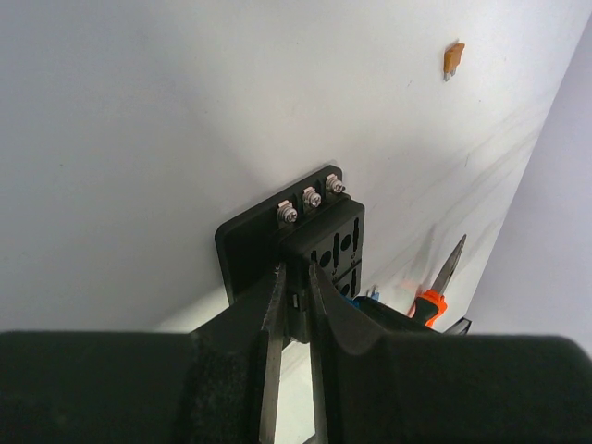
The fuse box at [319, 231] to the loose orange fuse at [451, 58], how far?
0.153 meters.
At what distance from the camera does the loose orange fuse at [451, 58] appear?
0.219 meters.
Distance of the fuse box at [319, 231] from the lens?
0.146 meters.
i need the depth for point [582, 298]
0.572 meters.
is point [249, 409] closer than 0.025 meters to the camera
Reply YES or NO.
NO.
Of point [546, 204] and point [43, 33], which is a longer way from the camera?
Point [546, 204].
